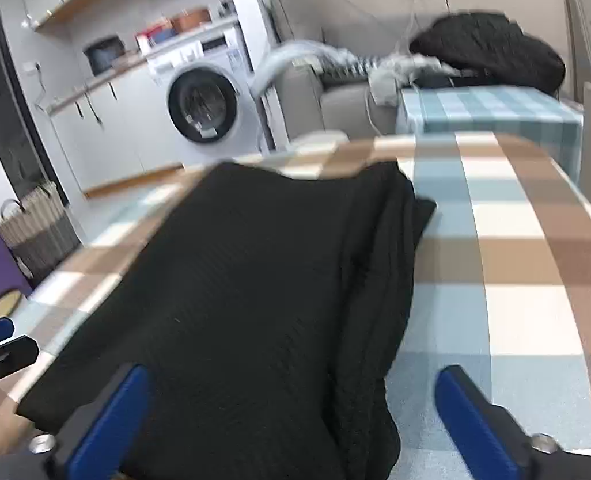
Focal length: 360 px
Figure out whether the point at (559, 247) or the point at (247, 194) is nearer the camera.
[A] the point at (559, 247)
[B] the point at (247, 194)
A
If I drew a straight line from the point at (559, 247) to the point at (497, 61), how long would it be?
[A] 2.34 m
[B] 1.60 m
B
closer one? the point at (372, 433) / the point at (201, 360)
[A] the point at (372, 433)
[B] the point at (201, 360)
A
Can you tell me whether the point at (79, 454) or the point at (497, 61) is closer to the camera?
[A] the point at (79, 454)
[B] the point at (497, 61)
A
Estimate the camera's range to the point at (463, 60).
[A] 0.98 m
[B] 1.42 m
B
